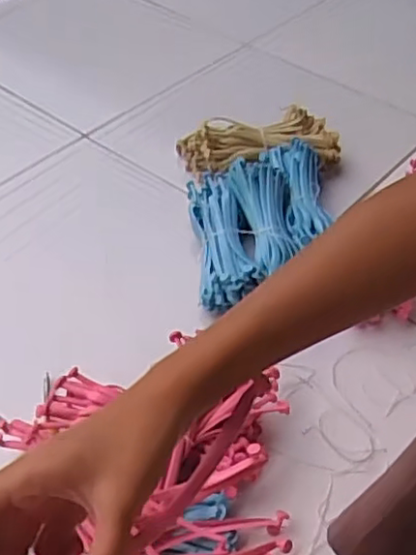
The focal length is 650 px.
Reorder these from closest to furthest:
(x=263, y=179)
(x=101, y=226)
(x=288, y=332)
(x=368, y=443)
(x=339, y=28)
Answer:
(x=288, y=332) < (x=368, y=443) < (x=263, y=179) < (x=101, y=226) < (x=339, y=28)

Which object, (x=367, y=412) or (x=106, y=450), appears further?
(x=367, y=412)

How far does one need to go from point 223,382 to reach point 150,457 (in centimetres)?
5.4

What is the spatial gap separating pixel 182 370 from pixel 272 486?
0.337 meters

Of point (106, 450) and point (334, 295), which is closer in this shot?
point (106, 450)

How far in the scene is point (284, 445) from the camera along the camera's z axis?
0.638 metres

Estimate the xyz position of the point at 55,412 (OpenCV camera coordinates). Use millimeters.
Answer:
(-143, 127, 609)

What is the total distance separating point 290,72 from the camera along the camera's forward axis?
1161mm

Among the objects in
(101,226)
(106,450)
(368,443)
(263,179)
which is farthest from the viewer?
(101,226)

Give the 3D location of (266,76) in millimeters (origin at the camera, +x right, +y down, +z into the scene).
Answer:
(104, -351, 1160)

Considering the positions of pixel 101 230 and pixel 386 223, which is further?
pixel 101 230

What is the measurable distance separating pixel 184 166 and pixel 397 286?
0.606 metres

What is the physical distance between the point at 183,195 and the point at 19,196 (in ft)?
0.753

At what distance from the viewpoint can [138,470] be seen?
0.964 feet

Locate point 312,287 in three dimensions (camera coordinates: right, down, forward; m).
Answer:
(0.055, 0.005, 0.337)

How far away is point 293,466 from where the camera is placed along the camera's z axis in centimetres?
62.0

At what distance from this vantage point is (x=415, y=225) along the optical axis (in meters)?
0.340

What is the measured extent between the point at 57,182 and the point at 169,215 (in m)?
0.164

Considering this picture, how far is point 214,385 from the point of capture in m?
0.321

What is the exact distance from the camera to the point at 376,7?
48.88 inches

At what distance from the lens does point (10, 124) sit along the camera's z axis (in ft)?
3.438

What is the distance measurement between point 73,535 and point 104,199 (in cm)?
67.5

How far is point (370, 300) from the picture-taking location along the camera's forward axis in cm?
35.1
